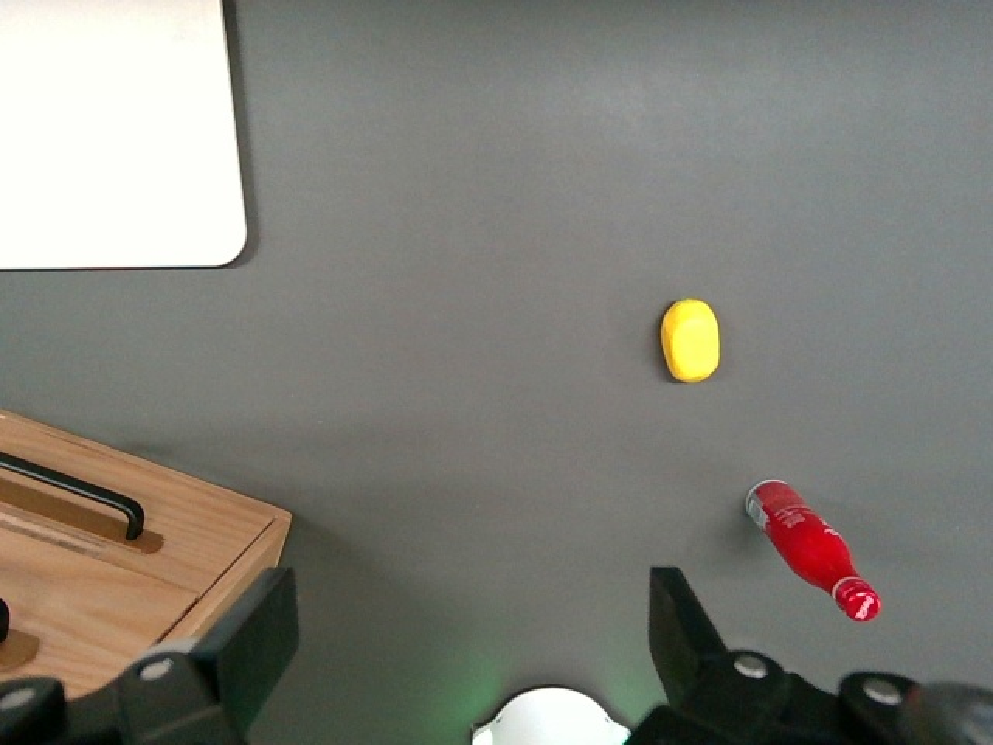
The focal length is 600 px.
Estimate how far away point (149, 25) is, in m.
0.534
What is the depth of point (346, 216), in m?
0.572
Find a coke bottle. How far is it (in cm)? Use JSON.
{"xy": [810, 550], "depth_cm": 50.6}
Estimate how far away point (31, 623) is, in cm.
41.4
